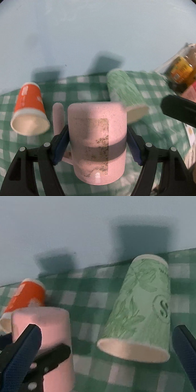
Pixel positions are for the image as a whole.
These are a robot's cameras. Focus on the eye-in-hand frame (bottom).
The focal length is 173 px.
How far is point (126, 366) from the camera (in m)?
0.218
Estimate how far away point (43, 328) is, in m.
0.158
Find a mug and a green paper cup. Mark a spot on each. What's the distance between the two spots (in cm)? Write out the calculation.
Mug: pixel (54, 328), depth ≈ 16.4 cm
Green paper cup: pixel (141, 311), depth ≈ 17.5 cm
Gap across the image ≈ 9.0 cm
Depth gap = 17.5 − 16.4 = 1.1 cm
Straight-line distance = √(gap across the image² + depth gap²) = √(9.0² + 1.1²) = 9.1 cm
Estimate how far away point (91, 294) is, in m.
0.314
